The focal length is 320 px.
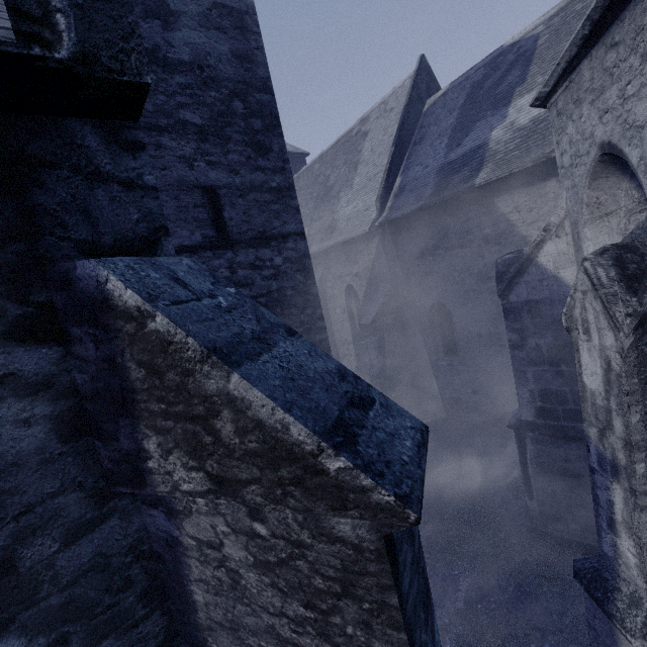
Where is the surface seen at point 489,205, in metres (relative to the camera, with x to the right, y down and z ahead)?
(4.43, -3.14, 8.62)

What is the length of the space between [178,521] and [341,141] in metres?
19.2

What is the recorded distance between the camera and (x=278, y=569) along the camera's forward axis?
5.02ft

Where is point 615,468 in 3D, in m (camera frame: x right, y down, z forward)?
(2.43, 1.21, 2.69)

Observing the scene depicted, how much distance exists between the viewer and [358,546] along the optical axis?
130 cm

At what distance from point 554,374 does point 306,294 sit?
4358 mm

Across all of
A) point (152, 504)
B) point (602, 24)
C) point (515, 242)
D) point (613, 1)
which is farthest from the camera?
point (515, 242)

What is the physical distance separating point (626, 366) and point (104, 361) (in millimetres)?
3422

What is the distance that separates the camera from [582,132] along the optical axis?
13.1ft

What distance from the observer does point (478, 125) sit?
9.58 m

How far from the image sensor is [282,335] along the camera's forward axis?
6.02 ft

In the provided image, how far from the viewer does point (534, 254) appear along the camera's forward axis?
5.18 m

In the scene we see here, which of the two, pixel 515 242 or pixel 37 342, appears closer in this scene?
pixel 37 342

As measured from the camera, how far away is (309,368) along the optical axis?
1.68 meters

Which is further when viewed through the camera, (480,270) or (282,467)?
(480,270)

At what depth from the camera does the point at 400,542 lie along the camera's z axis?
4.78 feet

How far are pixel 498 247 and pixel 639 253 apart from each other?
6.84 m

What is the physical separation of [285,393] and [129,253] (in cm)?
135

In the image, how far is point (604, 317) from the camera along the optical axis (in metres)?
2.47

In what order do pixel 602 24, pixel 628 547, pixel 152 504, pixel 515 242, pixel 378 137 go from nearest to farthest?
pixel 152 504
pixel 628 547
pixel 602 24
pixel 515 242
pixel 378 137

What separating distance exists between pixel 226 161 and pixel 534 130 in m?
7.47

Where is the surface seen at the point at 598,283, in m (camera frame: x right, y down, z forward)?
(2.07, -0.30, 2.43)

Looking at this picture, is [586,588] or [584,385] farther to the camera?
[586,588]
